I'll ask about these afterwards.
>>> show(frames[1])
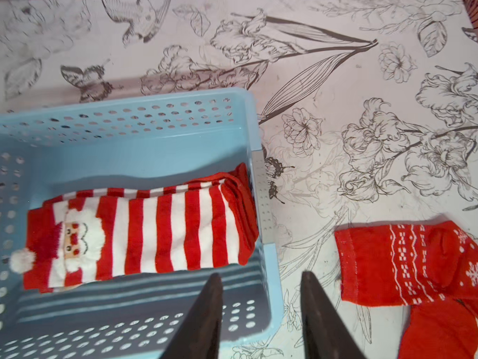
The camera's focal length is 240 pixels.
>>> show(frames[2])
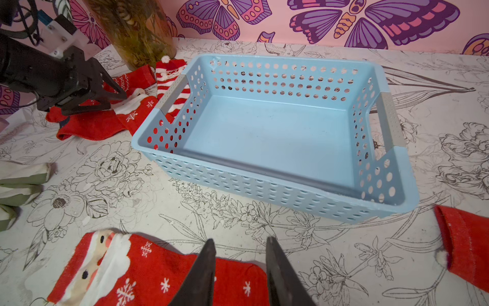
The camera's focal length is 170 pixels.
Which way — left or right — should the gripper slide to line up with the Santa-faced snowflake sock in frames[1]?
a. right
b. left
b.
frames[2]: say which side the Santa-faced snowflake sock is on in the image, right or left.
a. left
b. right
a.
